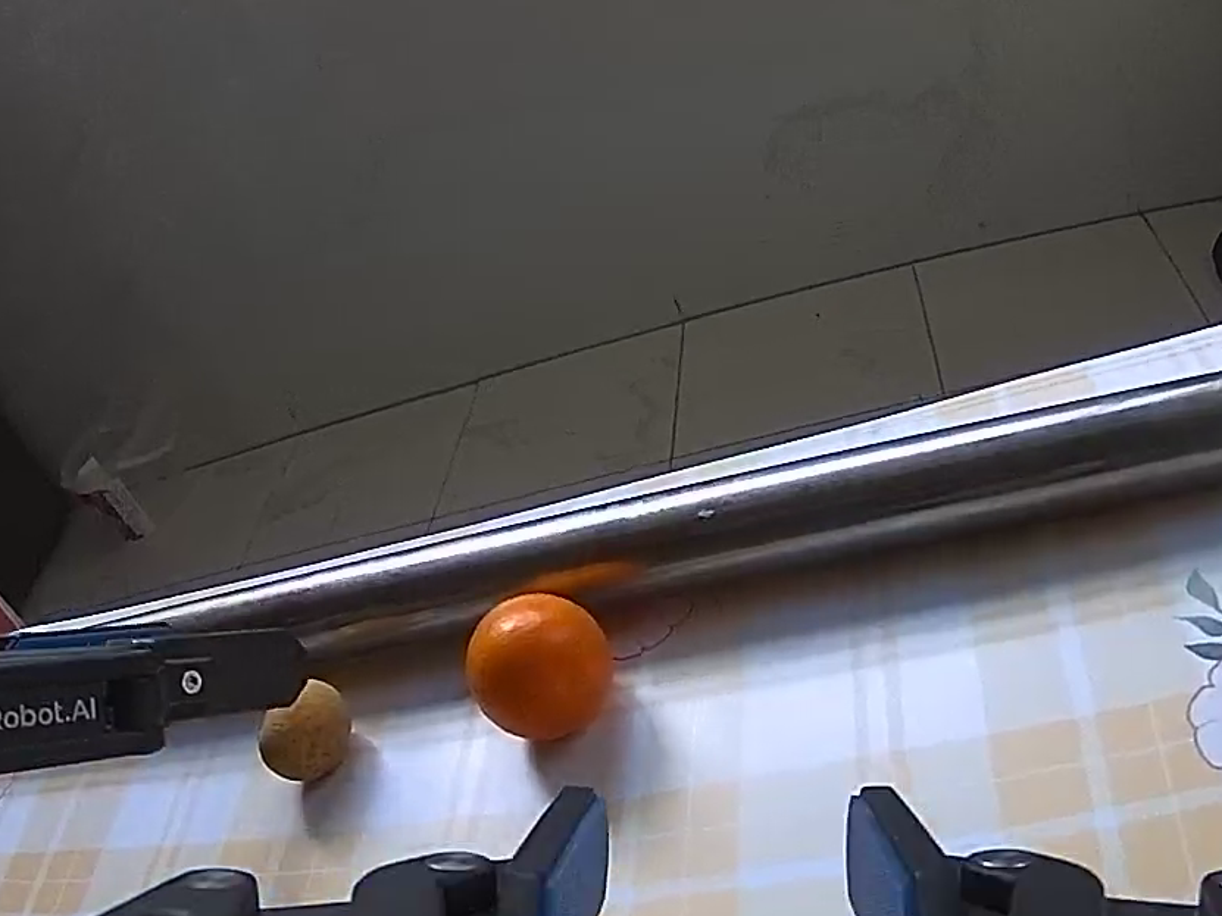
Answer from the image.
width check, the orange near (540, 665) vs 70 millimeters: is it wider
no
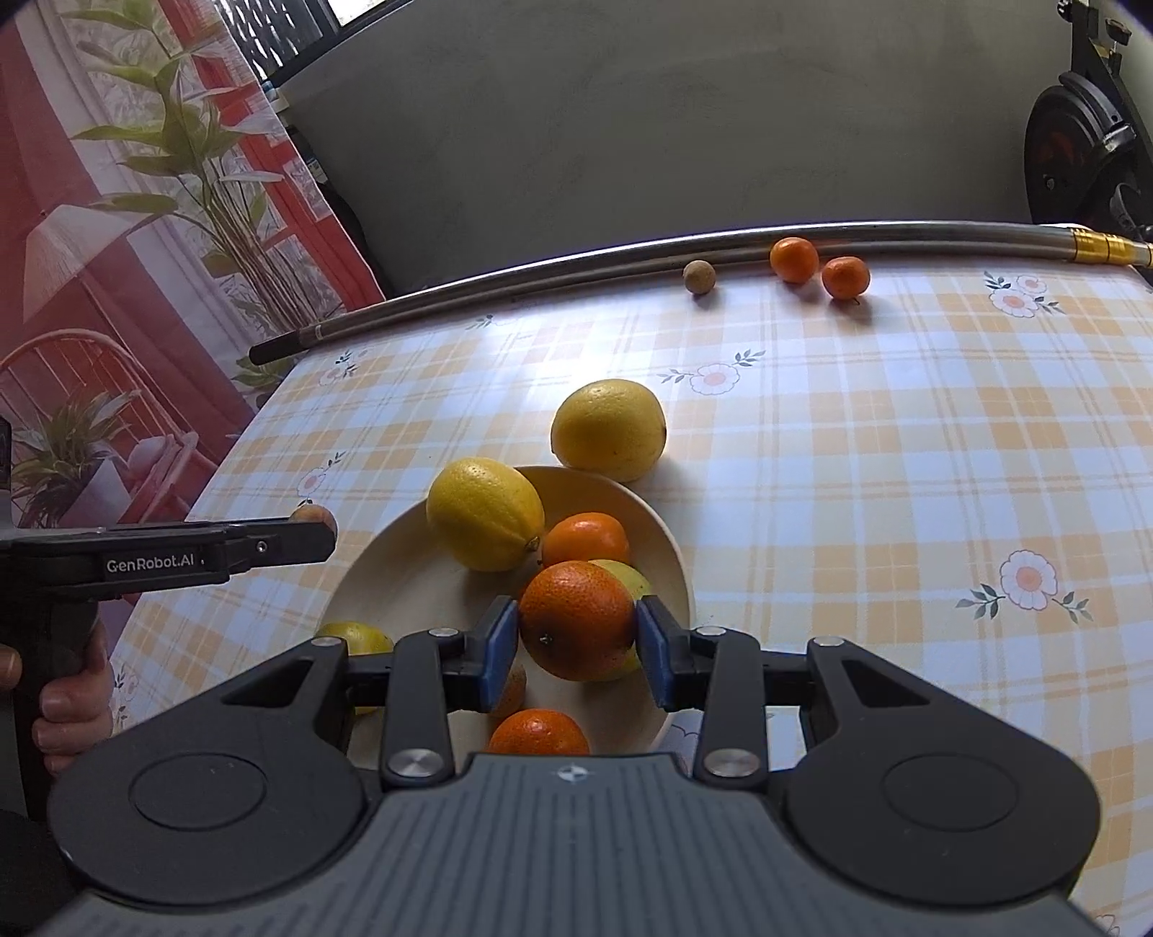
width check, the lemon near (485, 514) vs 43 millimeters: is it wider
yes
